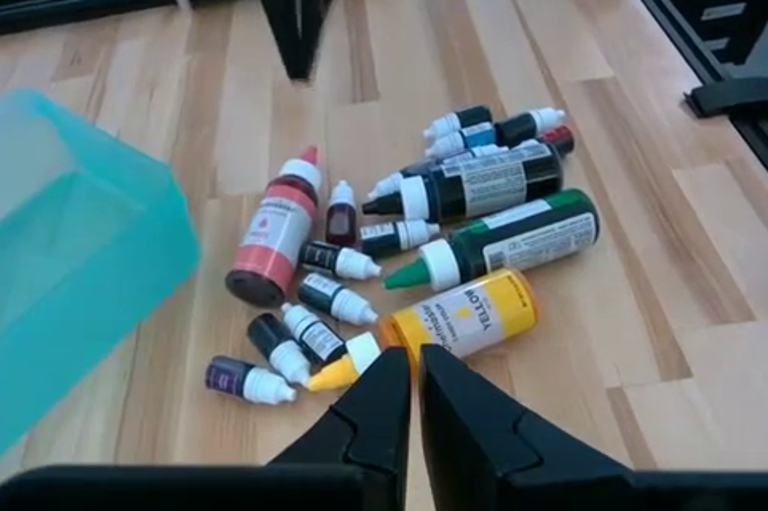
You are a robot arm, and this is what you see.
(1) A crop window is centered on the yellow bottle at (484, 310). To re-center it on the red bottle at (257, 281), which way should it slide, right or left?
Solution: left
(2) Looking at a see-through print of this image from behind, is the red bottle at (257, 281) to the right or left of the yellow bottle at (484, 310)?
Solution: right
